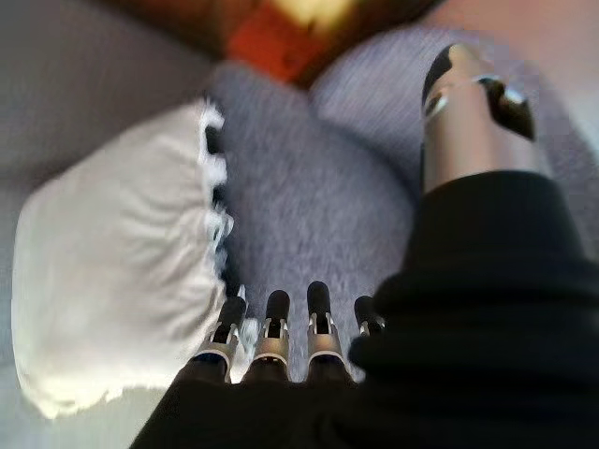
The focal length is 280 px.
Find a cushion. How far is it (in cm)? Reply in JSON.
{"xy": [112, 280], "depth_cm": 31.2}
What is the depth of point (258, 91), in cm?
44.5
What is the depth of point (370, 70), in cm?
49.5
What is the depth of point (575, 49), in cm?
67.1
